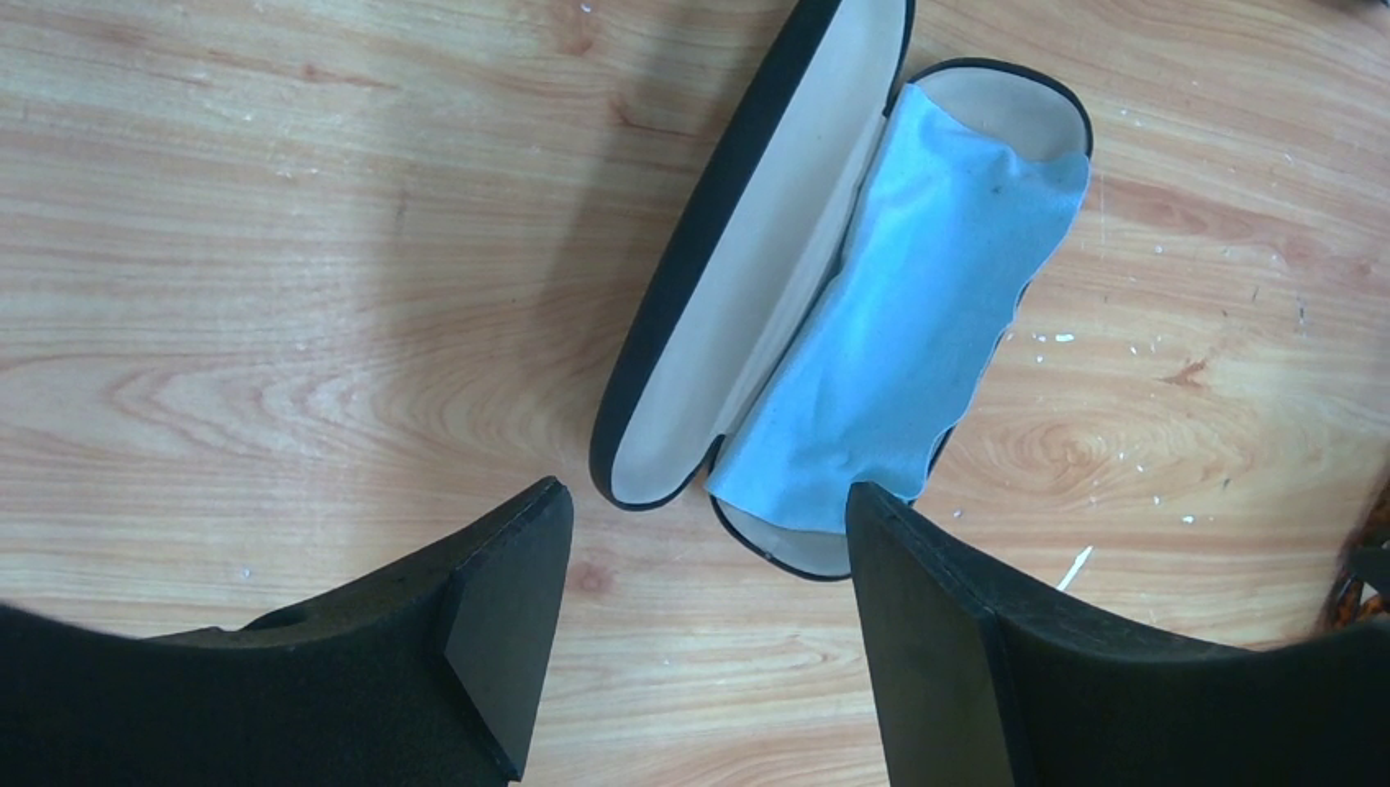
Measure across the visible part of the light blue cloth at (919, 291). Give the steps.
True span ≈ 13.1 cm
Edge pixels: (799, 530), (995, 141)
Span in pixels = sqrt((995 - 799)^2 + (530 - 141)^2) = 436 px
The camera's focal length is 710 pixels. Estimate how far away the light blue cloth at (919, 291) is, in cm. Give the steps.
Depth = focal length * true span / span in pixels = 710 * 13.1 / 436 = 21.3 cm
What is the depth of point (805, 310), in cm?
22.0
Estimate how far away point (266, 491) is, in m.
0.19
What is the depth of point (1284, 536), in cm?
35.0
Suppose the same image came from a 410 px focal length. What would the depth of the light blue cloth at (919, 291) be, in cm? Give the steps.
Depth = focal length * true span / span in pixels = 410 * 13.1 / 436 = 12.3 cm
